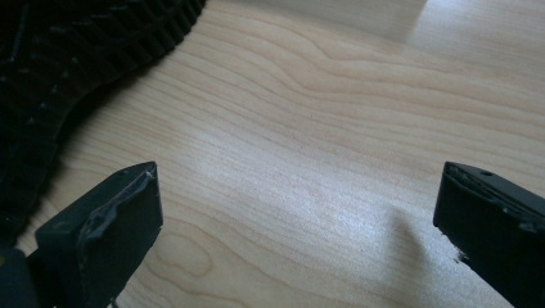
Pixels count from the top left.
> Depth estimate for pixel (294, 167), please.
around 12.3 cm
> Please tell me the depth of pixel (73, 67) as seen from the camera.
around 12.0 cm
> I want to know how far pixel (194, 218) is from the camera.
around 11.6 cm
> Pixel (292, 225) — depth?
around 11.2 cm
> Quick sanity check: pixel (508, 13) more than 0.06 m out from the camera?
yep
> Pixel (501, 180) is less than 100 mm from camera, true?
yep
